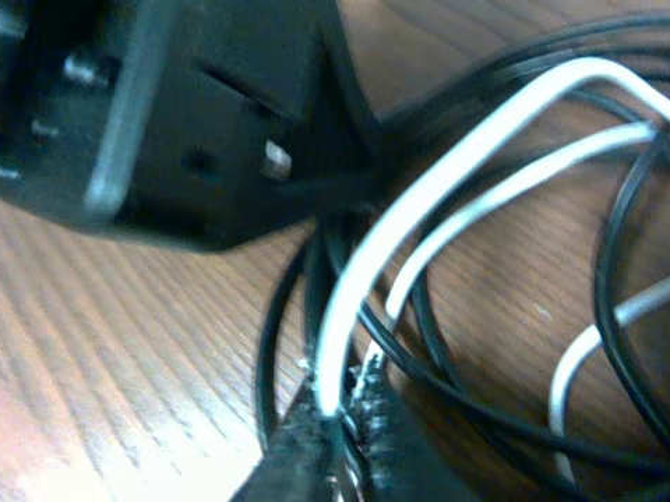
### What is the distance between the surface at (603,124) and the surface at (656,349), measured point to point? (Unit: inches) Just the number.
3.0

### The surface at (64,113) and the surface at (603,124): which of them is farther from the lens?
surface at (603,124)

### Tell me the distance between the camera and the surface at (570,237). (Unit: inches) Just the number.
5.4

